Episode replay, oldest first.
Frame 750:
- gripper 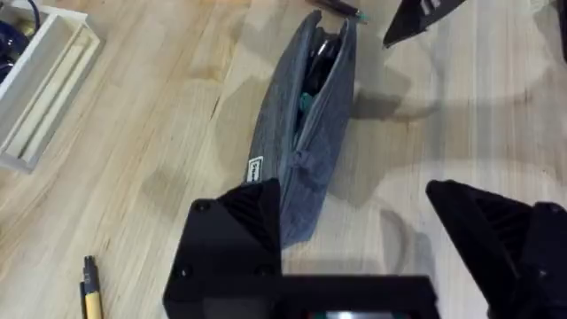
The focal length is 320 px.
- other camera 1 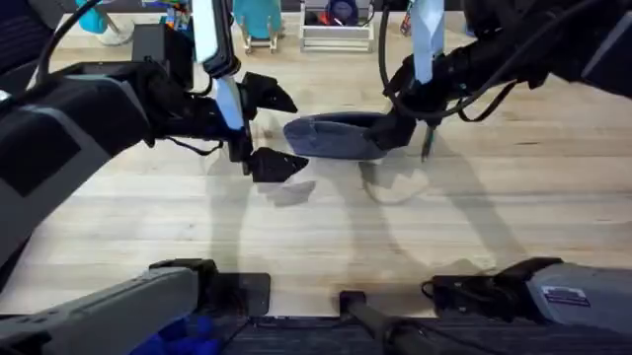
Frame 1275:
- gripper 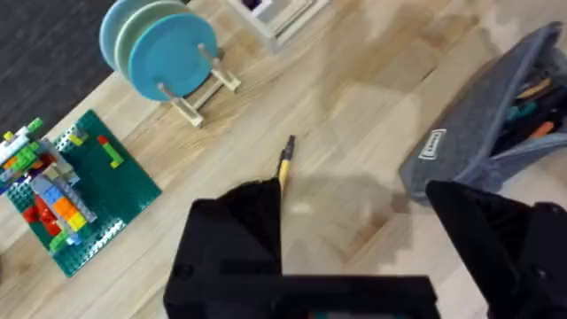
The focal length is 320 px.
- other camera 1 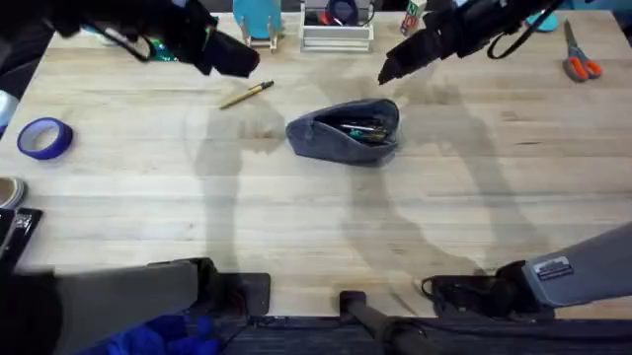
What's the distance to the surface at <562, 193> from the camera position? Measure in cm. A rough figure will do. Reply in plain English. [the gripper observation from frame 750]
Roughly 32 centimetres from the viewpoint.
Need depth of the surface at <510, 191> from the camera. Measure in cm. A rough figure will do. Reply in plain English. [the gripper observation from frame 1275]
Close to 38 centimetres.
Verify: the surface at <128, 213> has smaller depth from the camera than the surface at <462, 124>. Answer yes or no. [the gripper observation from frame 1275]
No
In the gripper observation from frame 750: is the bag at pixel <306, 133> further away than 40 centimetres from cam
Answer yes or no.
No
